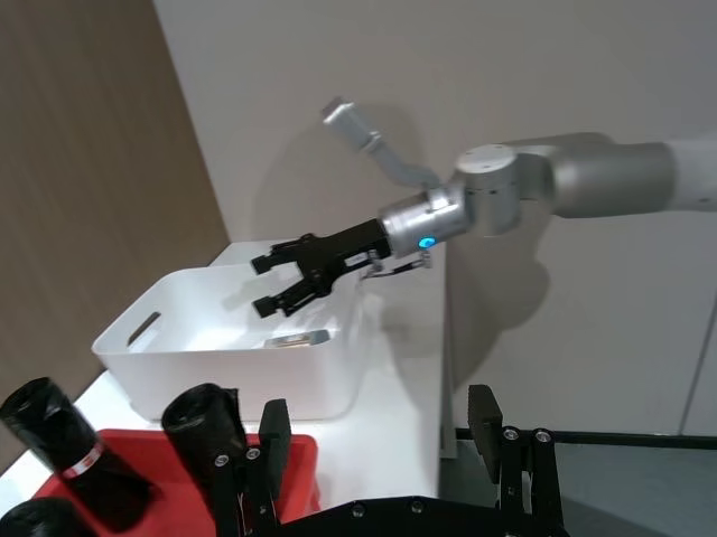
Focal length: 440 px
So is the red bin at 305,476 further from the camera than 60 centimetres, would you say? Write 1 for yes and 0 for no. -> 0
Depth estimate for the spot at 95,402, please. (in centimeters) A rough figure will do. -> 59
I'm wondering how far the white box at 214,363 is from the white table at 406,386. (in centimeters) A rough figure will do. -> 23
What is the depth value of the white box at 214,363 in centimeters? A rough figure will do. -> 46
